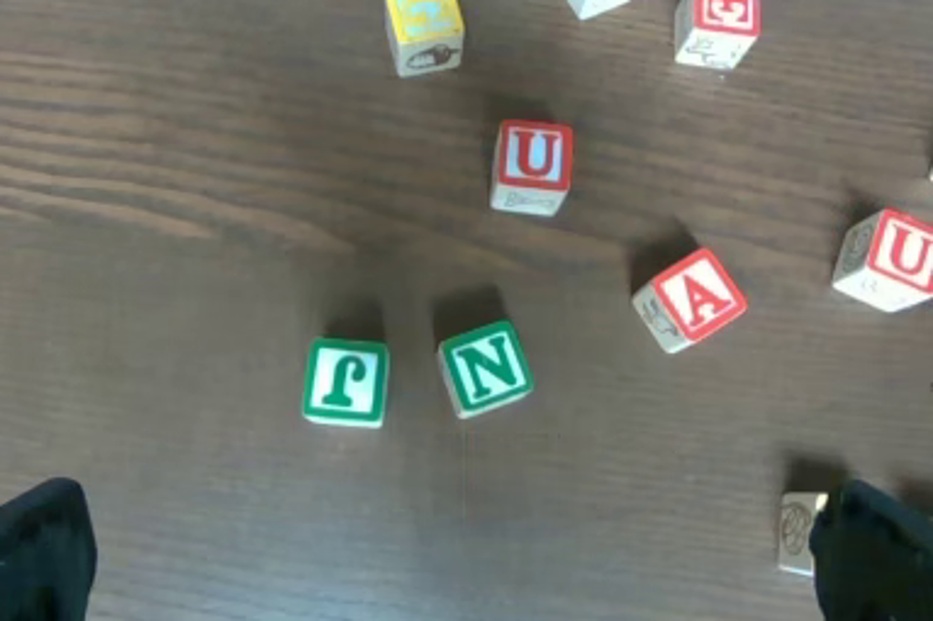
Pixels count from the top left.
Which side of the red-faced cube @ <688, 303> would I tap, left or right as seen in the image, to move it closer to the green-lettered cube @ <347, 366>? right
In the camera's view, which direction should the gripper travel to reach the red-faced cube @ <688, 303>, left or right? right
